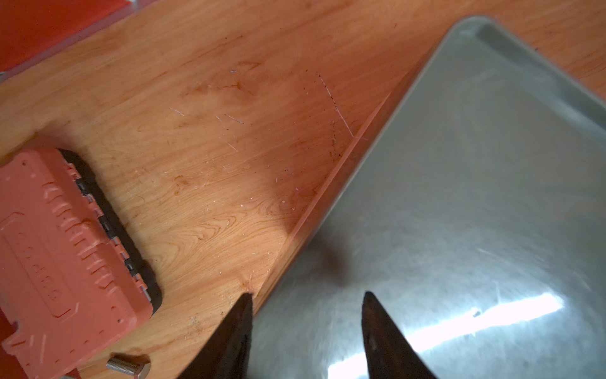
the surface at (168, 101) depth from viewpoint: 316 mm
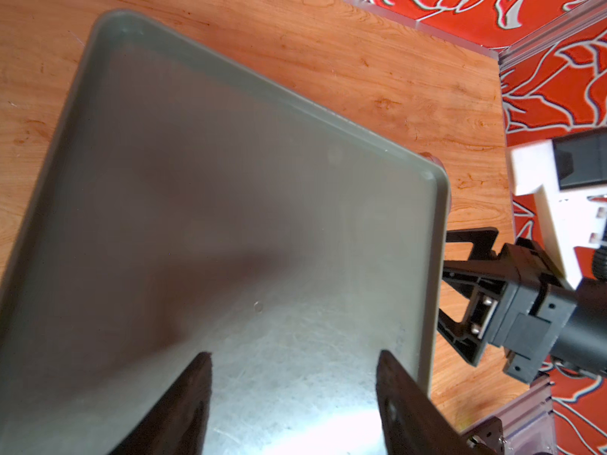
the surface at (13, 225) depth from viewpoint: 226 mm
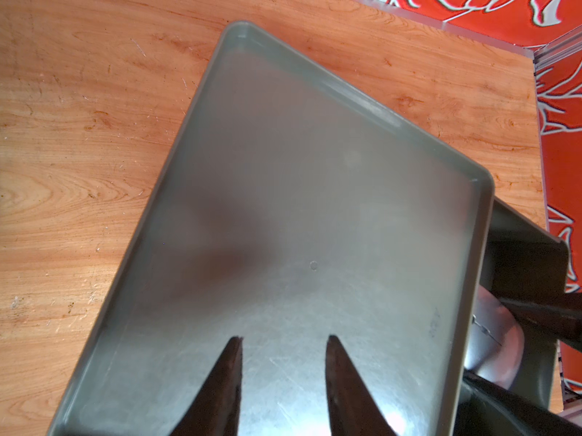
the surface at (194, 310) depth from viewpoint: 116 mm
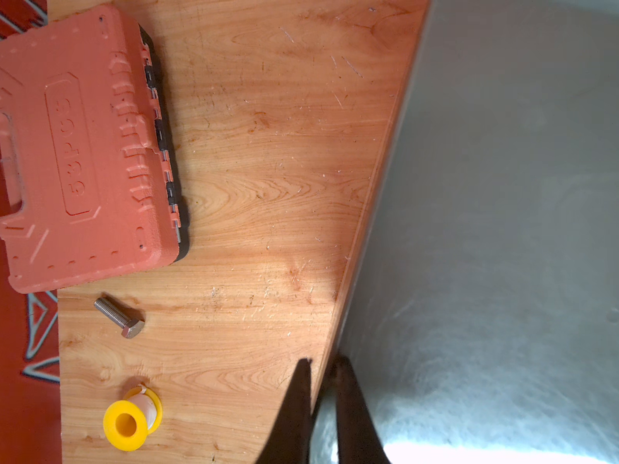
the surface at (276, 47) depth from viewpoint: 302 mm
